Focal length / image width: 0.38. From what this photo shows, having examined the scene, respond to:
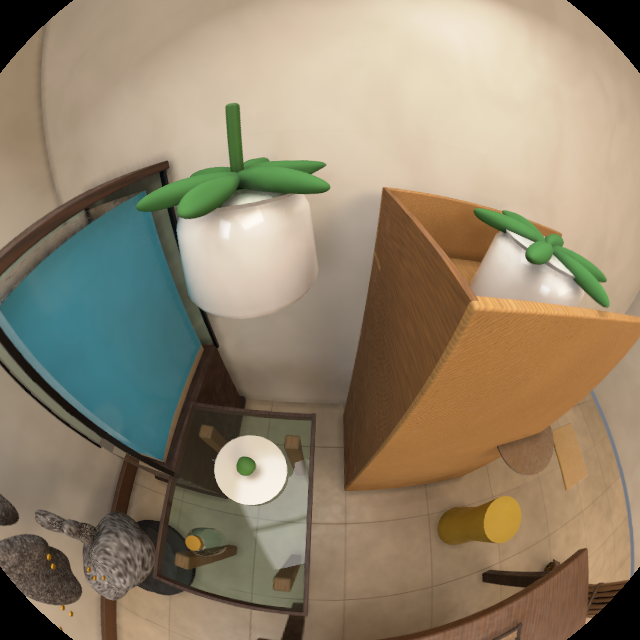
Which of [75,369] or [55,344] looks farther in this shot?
[75,369]

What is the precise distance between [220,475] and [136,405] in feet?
1.212

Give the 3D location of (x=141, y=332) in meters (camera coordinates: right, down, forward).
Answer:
(-0.598, 0.042, 0.663)

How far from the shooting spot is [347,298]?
3.246 feet

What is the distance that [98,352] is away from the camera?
0.464 metres

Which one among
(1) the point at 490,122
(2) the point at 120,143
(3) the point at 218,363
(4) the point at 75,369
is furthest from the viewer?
(3) the point at 218,363

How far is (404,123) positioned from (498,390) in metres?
0.728

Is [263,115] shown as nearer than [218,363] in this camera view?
Yes

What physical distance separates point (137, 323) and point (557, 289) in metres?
1.096

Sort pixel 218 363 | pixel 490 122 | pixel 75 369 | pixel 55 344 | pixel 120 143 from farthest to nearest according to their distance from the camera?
1. pixel 218 363
2. pixel 120 143
3. pixel 490 122
4. pixel 75 369
5. pixel 55 344

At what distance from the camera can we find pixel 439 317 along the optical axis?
29.9cm

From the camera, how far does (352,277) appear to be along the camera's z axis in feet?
3.011

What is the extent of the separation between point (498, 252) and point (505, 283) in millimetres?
70

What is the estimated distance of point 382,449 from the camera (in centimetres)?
53.4

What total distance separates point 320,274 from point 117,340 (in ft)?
2.437

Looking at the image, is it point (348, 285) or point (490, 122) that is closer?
point (490, 122)

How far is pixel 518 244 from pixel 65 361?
102.8cm

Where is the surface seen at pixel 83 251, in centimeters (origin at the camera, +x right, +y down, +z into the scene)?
(-59.5, -17.2, 38.8)

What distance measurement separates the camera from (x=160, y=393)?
0.756 meters

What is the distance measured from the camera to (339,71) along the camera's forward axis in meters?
0.421

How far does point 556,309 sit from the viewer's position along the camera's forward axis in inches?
8.65

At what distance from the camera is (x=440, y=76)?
38.9 cm

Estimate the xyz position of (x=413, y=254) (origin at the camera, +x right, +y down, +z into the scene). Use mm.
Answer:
(164, -115, 396)
